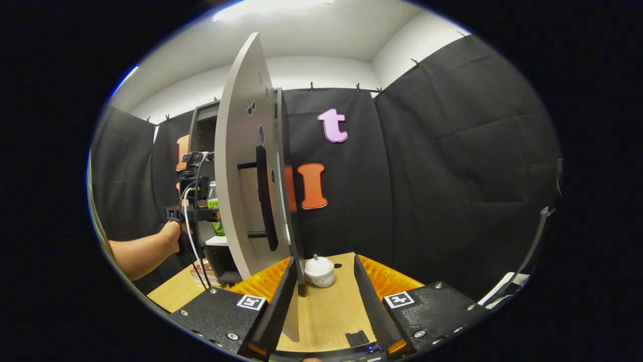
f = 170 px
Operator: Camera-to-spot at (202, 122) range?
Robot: 417 mm.
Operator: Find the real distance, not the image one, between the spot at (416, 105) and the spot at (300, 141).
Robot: 601 mm.
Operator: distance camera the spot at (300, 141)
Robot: 739 mm.
